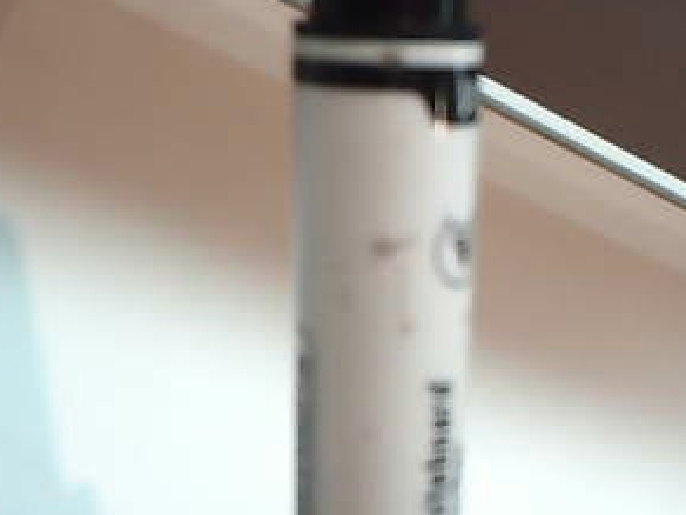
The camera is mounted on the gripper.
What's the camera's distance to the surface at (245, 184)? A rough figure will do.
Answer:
321 millimeters
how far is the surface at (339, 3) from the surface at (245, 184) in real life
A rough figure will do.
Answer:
243 millimeters
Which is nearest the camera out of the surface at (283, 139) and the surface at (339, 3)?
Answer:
the surface at (339, 3)
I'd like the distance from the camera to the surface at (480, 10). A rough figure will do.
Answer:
330 millimeters
